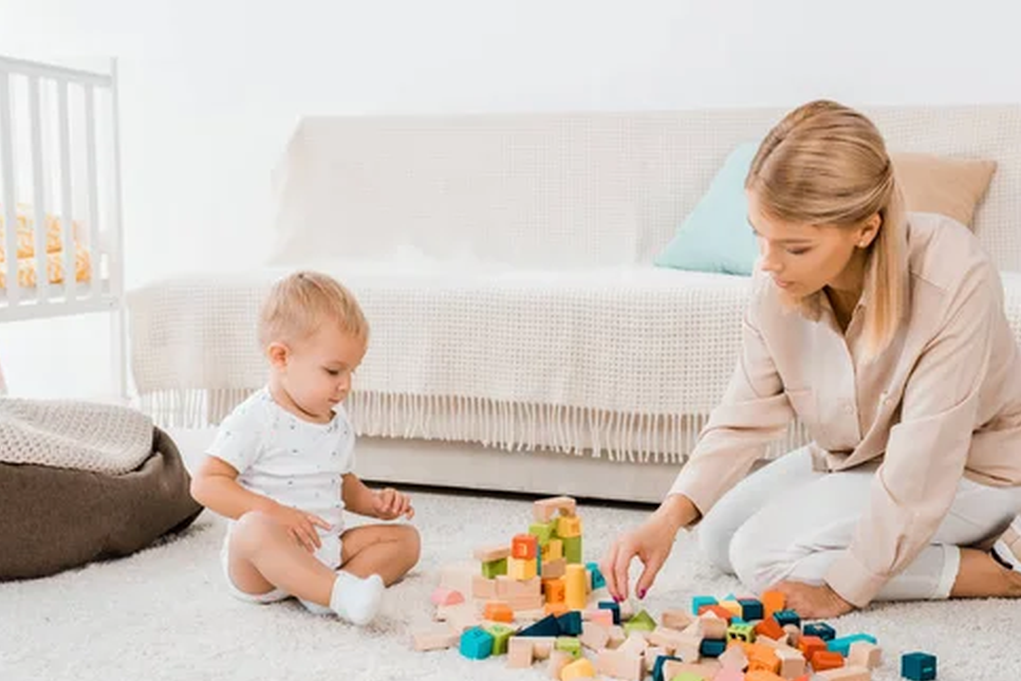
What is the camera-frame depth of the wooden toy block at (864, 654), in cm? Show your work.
Edges: (847, 656), (882, 656)
True size parallel to the image plane ~ 4.1 cm
Size in the image = 882 - 847 = 35 px
Focal length ~ 1260 px
Distance = focal length * true size / size in the image = 1260 * 4.1 / 35 = 147.6 cm
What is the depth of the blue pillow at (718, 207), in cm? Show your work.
Edges: (740, 144), (740, 275)
True size parallel to the image plane ~ 28.9 cm
Size in the image = 275 - 144 = 131 px
Distance = focal length * true size / size in the image = 1260 * 28.9 / 131 = 278.0 cm
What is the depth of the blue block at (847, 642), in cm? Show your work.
Edges: (828, 649), (876, 639)
True size parallel to the image plane ~ 6.0 cm
Size in the image = sqrt((876 - 828)**2 + (649 - 639)**2) = 49 px
Distance = focal length * true size / size in the image = 1260 * 6.0 / 49 = 154.3 cm
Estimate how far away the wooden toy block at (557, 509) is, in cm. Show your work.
Edges: (532, 512), (577, 505)
True size parallel to the image plane ~ 6.7 cm
Size in the image = sqrt((577 - 532)**2 + (512 - 505)**2) = 46 px
Distance = focal length * true size / size in the image = 1260 * 6.7 / 46 = 183.5 cm
